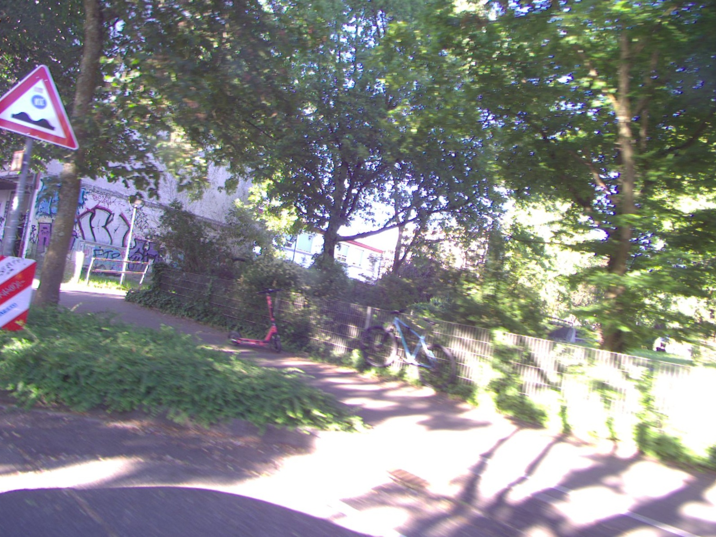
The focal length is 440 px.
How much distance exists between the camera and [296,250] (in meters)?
45.1

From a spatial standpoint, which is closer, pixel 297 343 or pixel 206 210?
pixel 297 343

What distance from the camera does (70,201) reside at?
6.28 m

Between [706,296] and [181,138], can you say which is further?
[706,296]

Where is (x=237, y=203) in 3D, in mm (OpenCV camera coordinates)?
(-6568, -3367, 24163)

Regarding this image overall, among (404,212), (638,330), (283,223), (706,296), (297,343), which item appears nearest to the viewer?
(706,296)

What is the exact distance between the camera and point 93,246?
2036cm

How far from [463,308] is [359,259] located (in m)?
46.1

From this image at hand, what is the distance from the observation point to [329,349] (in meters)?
8.66

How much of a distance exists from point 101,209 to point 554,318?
20.5 m

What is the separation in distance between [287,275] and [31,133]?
5.71 metres

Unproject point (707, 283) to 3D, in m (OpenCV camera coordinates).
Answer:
(4.83, 0.19, 6.06)

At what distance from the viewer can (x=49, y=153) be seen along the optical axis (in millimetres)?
7828

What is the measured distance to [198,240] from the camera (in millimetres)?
12820

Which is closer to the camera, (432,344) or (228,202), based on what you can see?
(432,344)

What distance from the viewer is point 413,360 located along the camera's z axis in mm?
7446

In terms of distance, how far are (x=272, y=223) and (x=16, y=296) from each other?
64.0 ft

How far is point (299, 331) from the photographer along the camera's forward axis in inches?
362

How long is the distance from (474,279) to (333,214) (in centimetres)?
979

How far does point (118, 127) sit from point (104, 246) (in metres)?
17.3

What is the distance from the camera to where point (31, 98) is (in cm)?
465

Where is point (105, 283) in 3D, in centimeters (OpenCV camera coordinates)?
(-964, 57, 1694)

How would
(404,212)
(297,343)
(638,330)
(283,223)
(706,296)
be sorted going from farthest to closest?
(283,223) → (404,212) → (297,343) → (638,330) → (706,296)
